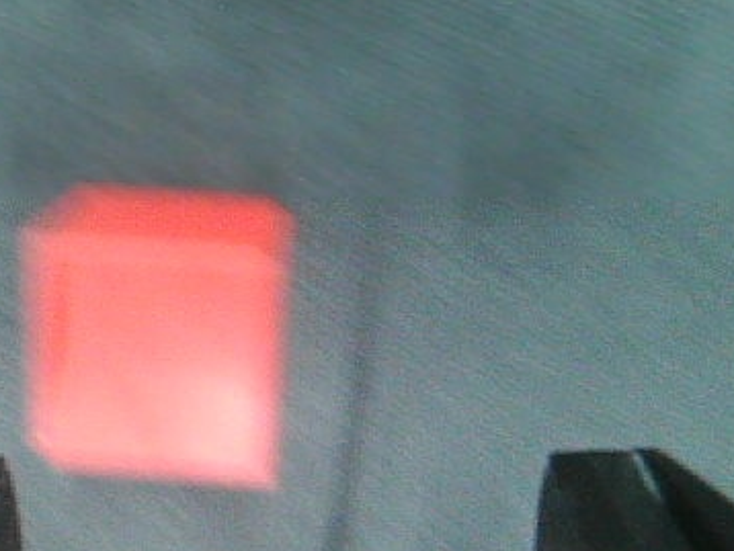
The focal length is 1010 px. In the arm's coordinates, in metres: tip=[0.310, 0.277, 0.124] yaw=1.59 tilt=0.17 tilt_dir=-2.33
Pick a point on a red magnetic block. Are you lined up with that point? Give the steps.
Red magnetic block: pixel (154, 289)
Going straight down, the gripper lands at: (284, 412)
Offset right in the image ≈ -0.019 m
Offset up in the image ≈ 0.017 m
Image right, in the arm's axes = (cos(yaw), sin(yaw)) = (cos(1.59), sin(1.59)) = (-0.019, 1.000)
Image up, in the arm's axes = (-sin(yaw), cos(yaw)) = (-1.000, -0.019)
Move = offset right · image right + offset up · image up = -0.019 · (-0.019, 1.000) + 0.017 · (-1.000, -0.019) = (-0.017, -0.019) m
New position = tip + move = (0.310, 0.277) + (-0.017, -0.019) = (0.293, 0.258) m
Length of the move = √((-0.017)² + (-0.019)²) = 0.025 m
Lined up (within 0.02 m)? 0.025 ≥ 0.02, so no
